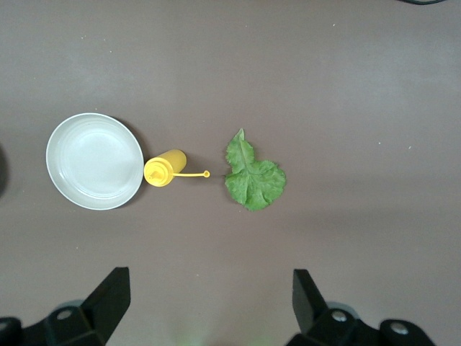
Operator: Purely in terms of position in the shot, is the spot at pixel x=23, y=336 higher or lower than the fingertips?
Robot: lower
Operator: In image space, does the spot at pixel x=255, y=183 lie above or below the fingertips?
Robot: above
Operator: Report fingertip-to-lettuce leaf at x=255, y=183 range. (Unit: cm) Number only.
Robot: 42.2
